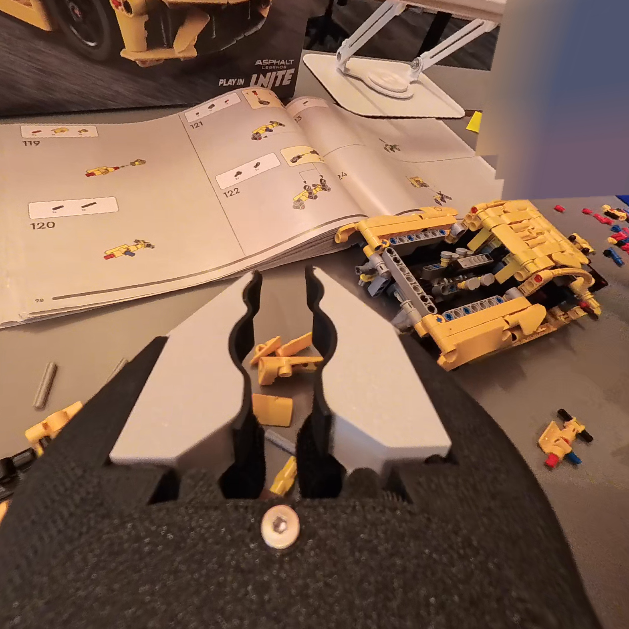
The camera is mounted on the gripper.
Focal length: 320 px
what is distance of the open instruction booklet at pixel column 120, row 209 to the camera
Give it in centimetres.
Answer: 22.4
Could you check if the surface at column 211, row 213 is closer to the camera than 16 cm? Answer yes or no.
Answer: no
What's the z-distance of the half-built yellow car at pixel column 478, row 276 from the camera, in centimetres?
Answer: 25.6
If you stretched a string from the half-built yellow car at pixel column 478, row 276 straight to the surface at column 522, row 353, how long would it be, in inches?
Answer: 2.9
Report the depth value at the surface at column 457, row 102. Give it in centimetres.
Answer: 52.9
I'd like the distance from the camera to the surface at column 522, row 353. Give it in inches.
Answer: 10.6
